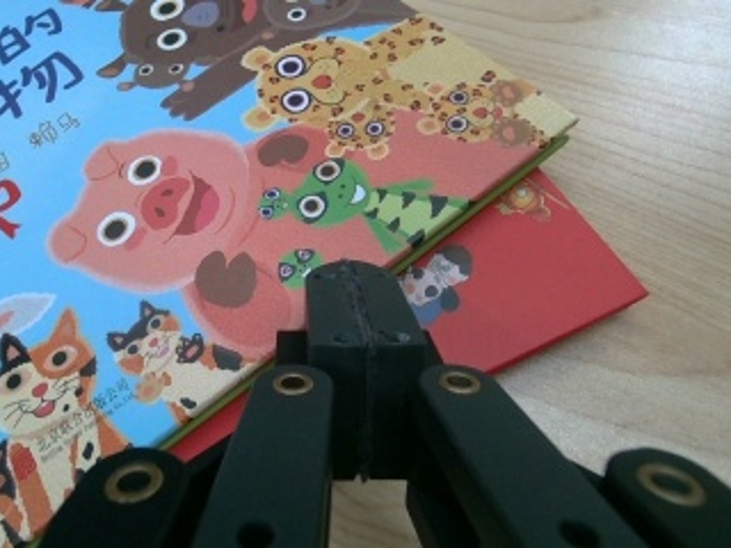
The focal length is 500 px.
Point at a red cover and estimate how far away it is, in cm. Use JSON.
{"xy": [547, 281], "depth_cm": 11.0}
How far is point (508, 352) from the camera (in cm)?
10.5
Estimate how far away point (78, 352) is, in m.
0.109
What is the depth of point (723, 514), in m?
0.050
